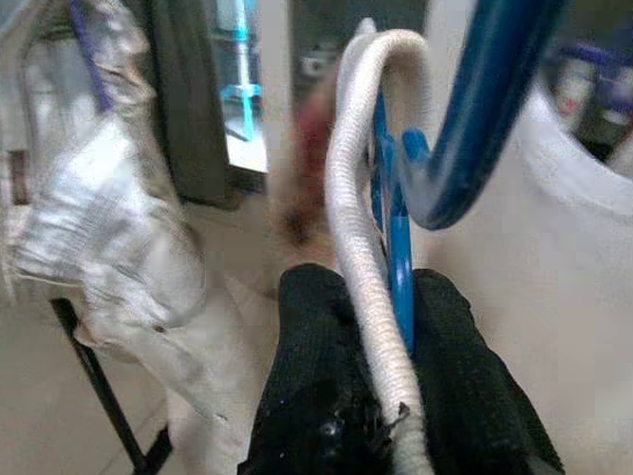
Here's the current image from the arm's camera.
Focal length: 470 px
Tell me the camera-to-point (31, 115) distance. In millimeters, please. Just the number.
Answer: 428
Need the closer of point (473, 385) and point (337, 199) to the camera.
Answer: point (473, 385)
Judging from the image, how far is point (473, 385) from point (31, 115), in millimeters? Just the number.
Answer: 476
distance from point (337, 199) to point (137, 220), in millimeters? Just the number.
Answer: 228
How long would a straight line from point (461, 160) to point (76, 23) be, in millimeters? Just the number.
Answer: 427
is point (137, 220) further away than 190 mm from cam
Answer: yes
